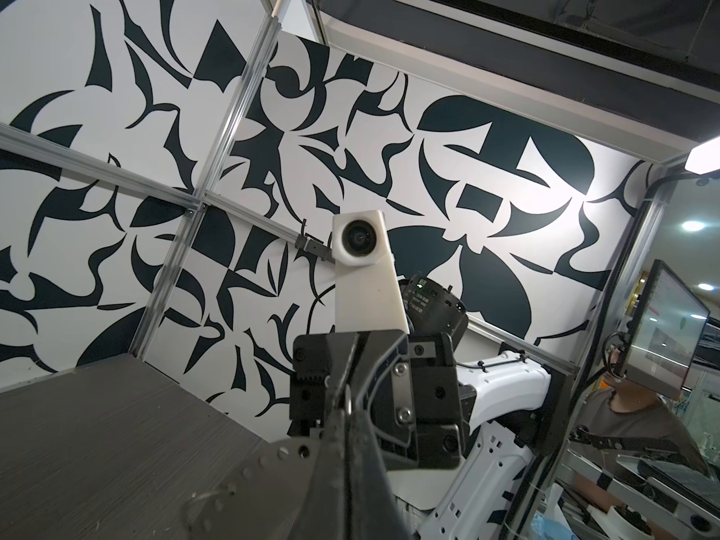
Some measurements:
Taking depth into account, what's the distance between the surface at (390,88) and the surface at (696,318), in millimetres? 835 mm
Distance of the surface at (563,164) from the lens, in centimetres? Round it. 73 cm
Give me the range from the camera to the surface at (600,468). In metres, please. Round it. 0.67 m
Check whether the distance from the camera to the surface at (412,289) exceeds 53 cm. no
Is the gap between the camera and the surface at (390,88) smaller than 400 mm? no
